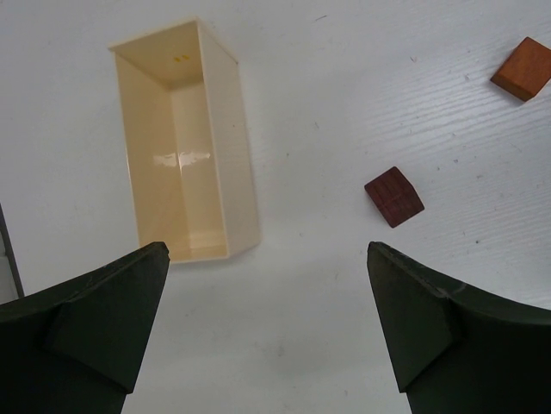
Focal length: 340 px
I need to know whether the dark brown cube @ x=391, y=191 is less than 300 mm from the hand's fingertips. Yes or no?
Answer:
Yes.
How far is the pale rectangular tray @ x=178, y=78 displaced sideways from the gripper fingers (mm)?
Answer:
82 mm to the left.
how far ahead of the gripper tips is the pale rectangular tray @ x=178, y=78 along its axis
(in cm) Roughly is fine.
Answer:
Approx. 20 cm.
